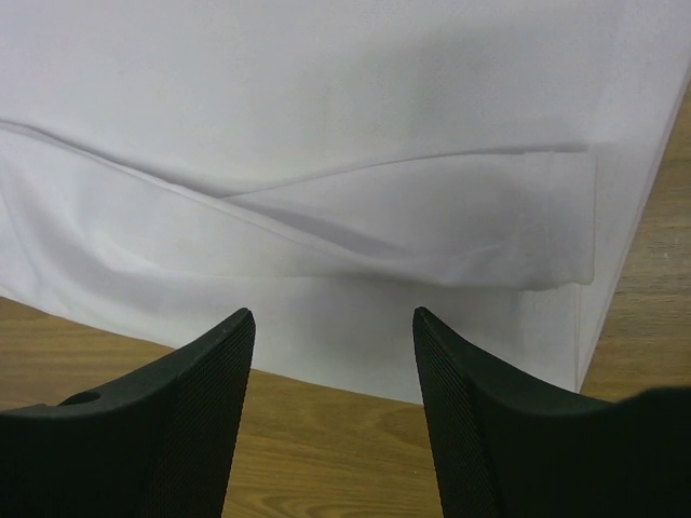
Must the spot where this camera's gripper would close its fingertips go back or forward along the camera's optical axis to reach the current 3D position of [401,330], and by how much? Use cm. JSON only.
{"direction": "forward", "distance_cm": 2.5}

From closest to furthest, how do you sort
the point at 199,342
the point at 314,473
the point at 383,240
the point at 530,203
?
1. the point at 199,342
2. the point at 530,203
3. the point at 383,240
4. the point at 314,473

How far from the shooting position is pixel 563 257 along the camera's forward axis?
14.1cm

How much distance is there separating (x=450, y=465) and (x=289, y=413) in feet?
0.442

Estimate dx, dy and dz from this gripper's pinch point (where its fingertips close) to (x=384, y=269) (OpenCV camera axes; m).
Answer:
(0.020, -0.017, 0.017)

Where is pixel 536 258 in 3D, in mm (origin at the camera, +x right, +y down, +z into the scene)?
(64, -1, 144)

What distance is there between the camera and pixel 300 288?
184mm

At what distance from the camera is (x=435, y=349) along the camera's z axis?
0.359ft

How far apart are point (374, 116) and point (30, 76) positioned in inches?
6.61

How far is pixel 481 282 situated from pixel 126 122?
164mm

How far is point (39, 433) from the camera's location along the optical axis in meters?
0.047

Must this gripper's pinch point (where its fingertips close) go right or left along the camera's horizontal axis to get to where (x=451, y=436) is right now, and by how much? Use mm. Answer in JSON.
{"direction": "right", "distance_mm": 29}

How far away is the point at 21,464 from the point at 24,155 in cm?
22.5

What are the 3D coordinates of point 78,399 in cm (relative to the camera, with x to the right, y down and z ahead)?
(-4.9, 2.5, 7.5)

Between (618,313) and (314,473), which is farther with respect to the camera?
(314,473)

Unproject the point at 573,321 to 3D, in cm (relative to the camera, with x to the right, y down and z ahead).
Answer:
(7.9, 2.1, 14.7)

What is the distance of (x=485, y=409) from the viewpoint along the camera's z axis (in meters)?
0.070

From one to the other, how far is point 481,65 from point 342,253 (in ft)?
0.270

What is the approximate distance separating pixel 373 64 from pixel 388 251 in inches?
2.61

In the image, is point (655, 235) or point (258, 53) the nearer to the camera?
point (655, 235)

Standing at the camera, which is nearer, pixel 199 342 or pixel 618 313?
pixel 199 342

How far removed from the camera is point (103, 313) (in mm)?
235

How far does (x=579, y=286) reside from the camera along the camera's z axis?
143mm

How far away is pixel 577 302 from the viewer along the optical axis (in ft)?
0.475

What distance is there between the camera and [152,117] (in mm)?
179

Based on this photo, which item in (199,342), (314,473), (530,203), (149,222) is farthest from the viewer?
(314,473)

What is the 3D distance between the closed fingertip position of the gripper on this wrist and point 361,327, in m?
0.034
